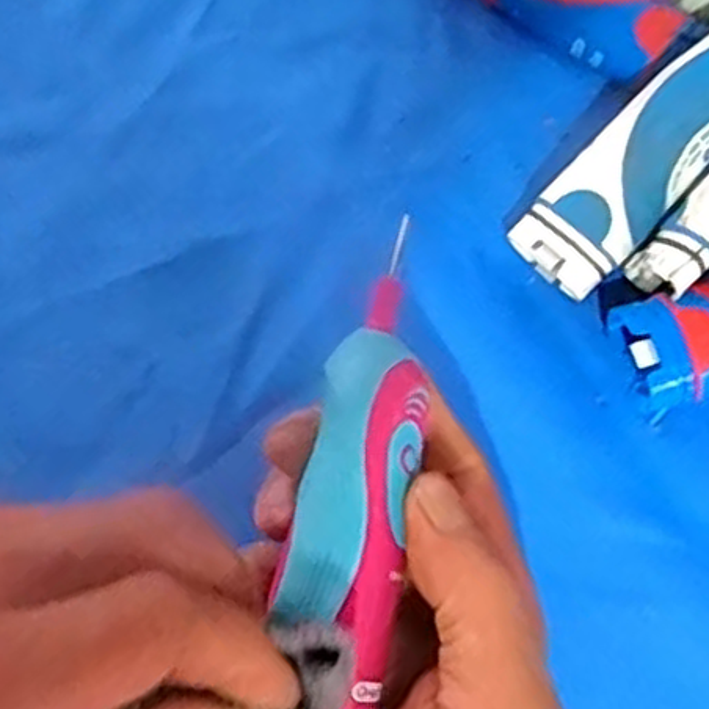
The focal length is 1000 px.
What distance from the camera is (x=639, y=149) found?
33.5cm

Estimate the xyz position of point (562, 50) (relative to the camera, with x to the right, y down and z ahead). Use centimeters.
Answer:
(7.9, -11.6, 37.6)

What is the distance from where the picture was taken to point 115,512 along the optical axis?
222 mm

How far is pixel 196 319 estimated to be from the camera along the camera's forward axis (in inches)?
13.83

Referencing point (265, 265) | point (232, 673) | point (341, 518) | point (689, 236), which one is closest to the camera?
point (232, 673)

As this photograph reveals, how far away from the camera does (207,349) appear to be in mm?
348

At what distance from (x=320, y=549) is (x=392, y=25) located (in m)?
0.227

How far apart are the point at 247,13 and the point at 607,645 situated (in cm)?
26.5

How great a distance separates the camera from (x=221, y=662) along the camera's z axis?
0.220 metres

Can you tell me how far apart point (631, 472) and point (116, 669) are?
192 mm

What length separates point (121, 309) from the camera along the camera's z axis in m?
0.350

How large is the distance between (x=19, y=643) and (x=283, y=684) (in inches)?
2.44

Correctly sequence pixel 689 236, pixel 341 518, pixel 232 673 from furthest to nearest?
pixel 689 236 → pixel 341 518 → pixel 232 673

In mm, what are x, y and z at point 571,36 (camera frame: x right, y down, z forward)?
(82, -120, 373)

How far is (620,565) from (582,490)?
2.6 cm

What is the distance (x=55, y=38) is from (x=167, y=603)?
10.20 inches

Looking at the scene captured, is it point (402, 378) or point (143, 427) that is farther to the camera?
point (143, 427)

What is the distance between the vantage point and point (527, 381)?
0.346 m

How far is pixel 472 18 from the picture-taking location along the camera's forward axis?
0.390 m

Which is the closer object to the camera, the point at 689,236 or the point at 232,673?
the point at 232,673

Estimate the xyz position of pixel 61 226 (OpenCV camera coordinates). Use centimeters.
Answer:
(-10.7, -4.7, 36.1)

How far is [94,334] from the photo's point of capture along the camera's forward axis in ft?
1.136

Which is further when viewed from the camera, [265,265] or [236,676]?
[265,265]
